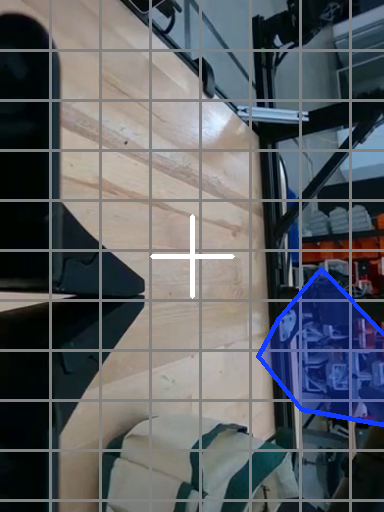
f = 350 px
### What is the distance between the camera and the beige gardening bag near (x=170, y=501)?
Approximately 10 inches

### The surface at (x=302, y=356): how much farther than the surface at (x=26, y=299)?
Approximately 77 inches

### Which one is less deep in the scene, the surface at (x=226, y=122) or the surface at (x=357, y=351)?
The surface at (x=226, y=122)

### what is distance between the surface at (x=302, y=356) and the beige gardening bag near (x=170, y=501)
Approximately 85 inches

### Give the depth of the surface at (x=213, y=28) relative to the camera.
Approximately 102 inches

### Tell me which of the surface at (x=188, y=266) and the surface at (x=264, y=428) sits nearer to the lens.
The surface at (x=188, y=266)

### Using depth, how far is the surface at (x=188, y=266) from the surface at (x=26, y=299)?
Approximately 9 inches

